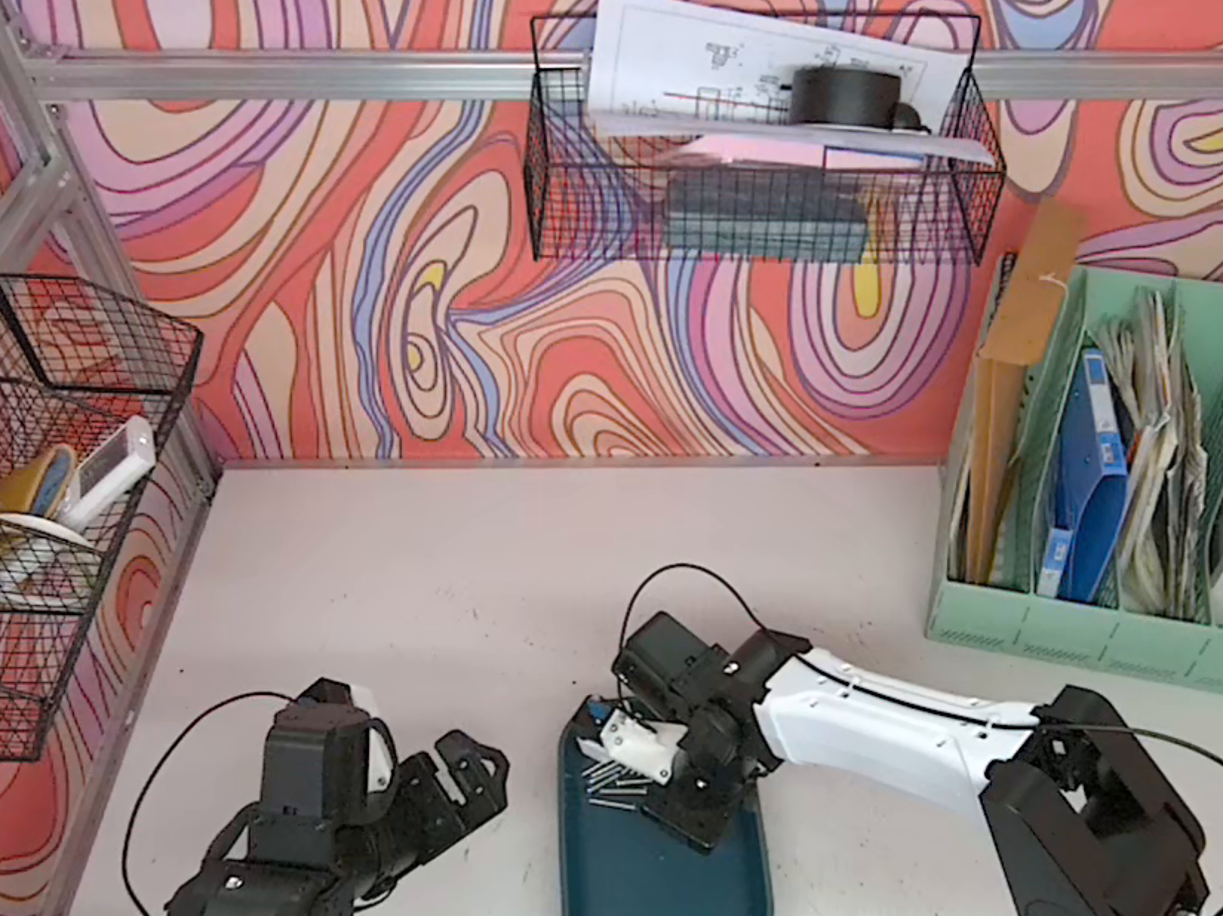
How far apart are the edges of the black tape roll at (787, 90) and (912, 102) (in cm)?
9.6
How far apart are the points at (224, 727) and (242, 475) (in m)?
0.585
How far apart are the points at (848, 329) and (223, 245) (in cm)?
63.0
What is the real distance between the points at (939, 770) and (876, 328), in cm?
66.6
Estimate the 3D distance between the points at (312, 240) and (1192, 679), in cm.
94.1
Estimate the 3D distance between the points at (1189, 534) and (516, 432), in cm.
70.3
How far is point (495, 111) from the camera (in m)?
0.962
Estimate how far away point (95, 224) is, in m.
1.002
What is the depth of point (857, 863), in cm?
93.0
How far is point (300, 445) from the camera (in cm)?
124.7
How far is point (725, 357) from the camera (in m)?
1.170
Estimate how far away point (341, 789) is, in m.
0.648
